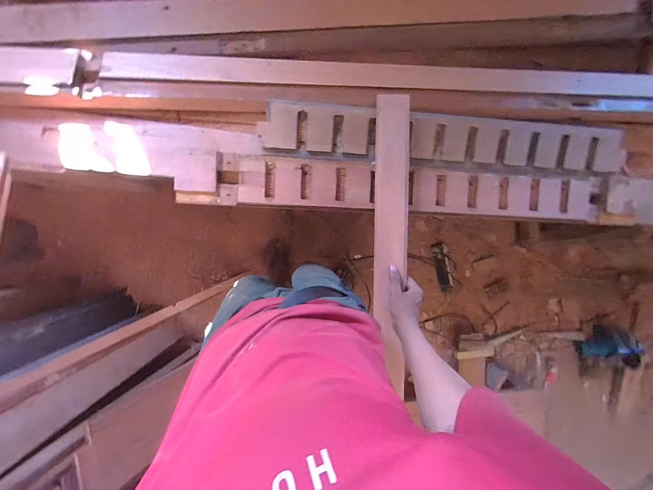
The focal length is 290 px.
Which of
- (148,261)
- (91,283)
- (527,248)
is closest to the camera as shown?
(91,283)

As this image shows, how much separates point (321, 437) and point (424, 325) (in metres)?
1.549

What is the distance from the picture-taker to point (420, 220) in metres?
1.633

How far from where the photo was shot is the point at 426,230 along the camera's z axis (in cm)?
160.6

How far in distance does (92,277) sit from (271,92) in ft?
3.777

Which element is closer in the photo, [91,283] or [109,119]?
[109,119]

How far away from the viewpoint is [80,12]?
0.677 metres

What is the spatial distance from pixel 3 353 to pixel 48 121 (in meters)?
0.721

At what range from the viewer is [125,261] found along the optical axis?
134.0 cm

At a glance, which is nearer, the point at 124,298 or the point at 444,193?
the point at 444,193

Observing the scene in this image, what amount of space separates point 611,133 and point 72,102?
1340mm

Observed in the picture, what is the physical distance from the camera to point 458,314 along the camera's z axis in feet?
5.333

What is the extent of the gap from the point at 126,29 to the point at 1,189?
0.498 meters

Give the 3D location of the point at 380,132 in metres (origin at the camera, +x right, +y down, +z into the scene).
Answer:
(0.119, -0.249, 0.641)

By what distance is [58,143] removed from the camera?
700mm

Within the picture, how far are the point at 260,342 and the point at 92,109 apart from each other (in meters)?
0.723

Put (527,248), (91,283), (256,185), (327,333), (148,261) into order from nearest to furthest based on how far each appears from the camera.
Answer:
(327,333) → (256,185) → (91,283) → (148,261) → (527,248)

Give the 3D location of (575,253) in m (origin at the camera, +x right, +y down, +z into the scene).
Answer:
(1.324, 0.045, 1.540)

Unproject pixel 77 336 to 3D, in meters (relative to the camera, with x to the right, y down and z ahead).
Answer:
(-0.934, 0.344, 1.086)

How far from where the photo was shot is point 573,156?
2.475ft

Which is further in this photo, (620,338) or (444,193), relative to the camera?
(620,338)

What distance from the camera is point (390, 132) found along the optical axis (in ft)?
2.084

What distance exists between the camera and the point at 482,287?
67.24 inches
